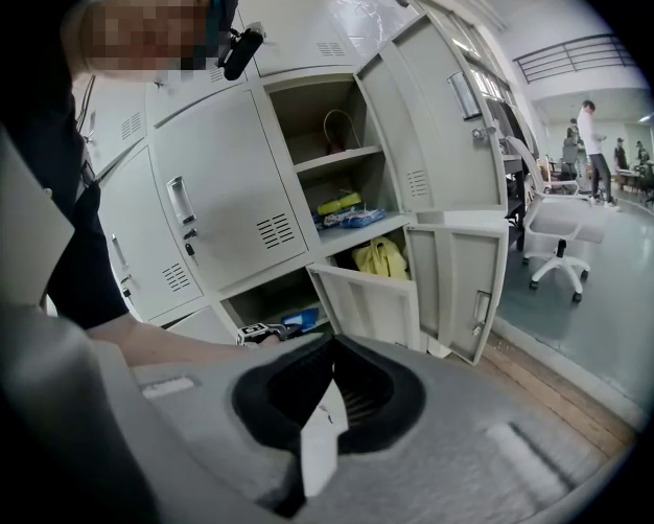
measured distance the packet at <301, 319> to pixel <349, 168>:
66 cm
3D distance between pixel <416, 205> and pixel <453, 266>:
18 cm
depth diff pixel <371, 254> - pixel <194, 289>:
21 cm
